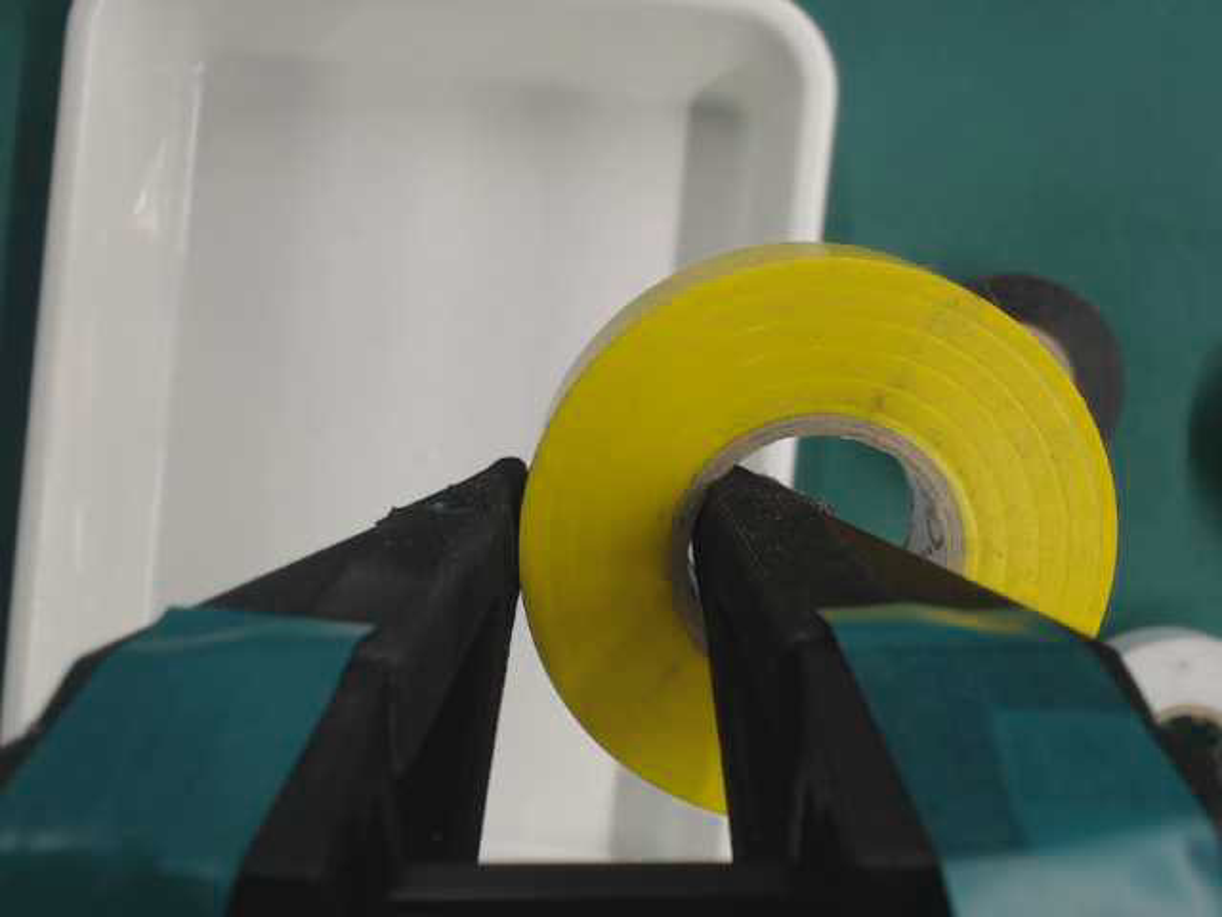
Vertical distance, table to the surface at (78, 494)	0.038 meters
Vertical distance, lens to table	0.392 meters
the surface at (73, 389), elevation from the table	0.044 meters
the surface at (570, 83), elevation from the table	0.000 meters
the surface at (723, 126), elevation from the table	0.000 meters
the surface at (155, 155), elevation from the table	0.016 meters
